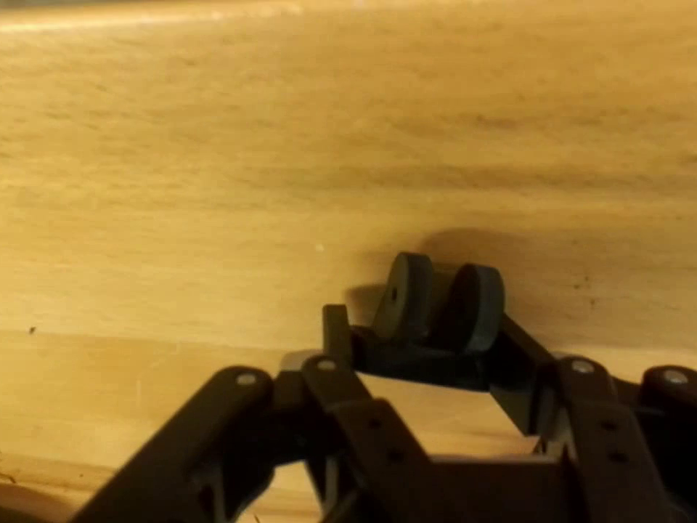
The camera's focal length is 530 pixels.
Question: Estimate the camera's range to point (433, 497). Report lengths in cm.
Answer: Roughly 7.7 cm from the viewpoint.

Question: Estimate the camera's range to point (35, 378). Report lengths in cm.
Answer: Roughly 22.6 cm from the viewpoint.

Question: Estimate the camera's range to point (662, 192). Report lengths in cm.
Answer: Roughly 13.7 cm from the viewpoint.

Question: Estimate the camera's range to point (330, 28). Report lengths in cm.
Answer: Roughly 12.2 cm from the viewpoint.

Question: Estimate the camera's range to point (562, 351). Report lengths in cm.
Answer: Roughly 17.4 cm from the viewpoint.

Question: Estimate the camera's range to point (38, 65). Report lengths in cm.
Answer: Roughly 13.6 cm from the viewpoint.

